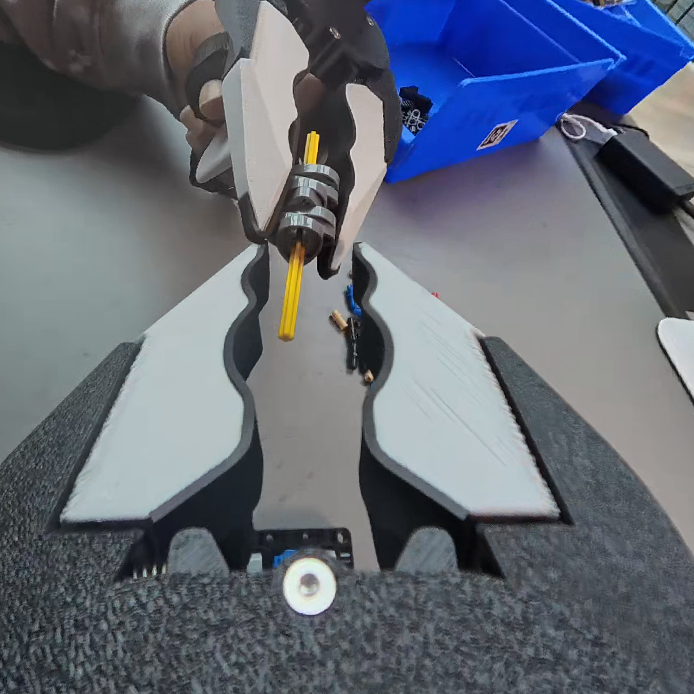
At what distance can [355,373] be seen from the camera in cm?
26.9

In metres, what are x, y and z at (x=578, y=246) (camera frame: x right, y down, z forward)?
(0.210, -0.096, 0.427)

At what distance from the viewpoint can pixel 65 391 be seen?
202mm

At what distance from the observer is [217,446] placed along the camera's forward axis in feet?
0.240

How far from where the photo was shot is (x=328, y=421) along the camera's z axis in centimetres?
24.8

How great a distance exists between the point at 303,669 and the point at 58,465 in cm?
4.6

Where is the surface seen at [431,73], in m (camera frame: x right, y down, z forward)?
(0.096, -0.316, 0.496)

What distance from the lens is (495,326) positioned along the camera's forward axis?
333 millimetres

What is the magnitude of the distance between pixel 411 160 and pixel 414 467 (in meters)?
0.313

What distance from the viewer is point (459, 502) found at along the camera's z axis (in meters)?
0.069

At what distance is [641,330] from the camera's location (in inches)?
15.63

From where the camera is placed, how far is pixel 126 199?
263 mm

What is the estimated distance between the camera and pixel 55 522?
0.205 feet

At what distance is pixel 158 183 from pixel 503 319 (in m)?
0.258

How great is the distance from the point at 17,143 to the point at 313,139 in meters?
0.210

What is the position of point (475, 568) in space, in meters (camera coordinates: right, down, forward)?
(0.018, 0.030, 0.070)
